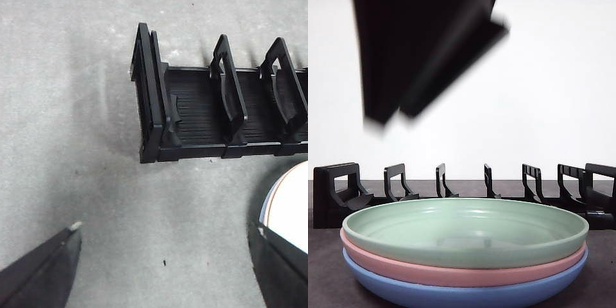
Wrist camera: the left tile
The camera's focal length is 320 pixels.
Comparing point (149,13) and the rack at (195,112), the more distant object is point (149,13).
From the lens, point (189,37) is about 43.0 cm away.
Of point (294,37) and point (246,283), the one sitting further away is point (294,37).
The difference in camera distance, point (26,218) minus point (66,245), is 19.2 cm.
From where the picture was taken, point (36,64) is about 37.0 cm away.
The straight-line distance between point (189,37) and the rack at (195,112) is 12.3 cm.
